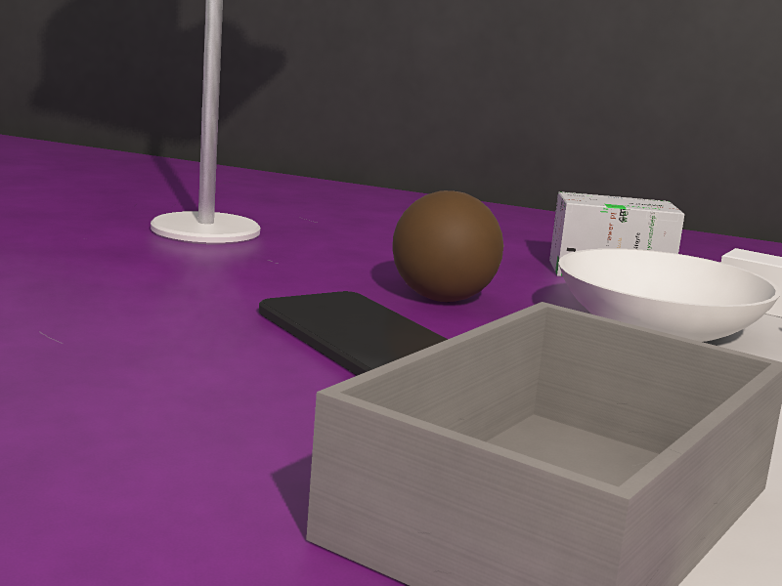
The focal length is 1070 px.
Give me the depth of the bin @ <556, 414>. Give it in cm. Answer: 50.8
The phone @ <349, 328> from the box @ <613, 225>, distance? Give it in cm. Answer: 26.8
How far off is the box @ <613, 225> from whoever took this picture? Give it in cm. Answer: 78.7
Judging by depth only, is the bowl @ <668, 285> nearer to the viewer than the phone @ <349, 328>? Write 1 for yes and 0 for no. Answer: 0
What is the depth value of the spot at <606, 219>? Give it in cm. Answer: 78.6
Find the depth of the spot at <683, 245>. Give it in cm. Answer: 94.6
Now find how far the spot at <579, 462> is from the bin @ <556, 414>. Give it in cm. Answer: 4.6
